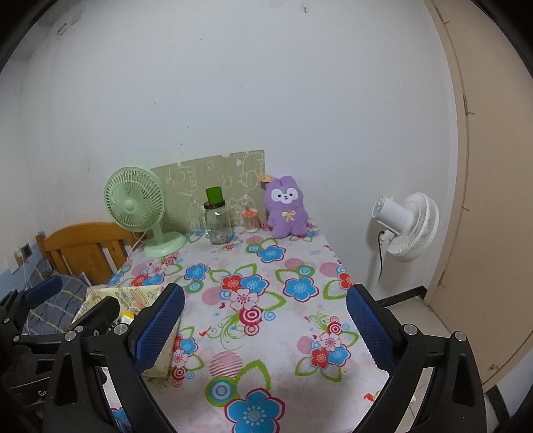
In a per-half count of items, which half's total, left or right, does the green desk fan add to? Left
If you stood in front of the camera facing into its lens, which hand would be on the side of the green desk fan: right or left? Right
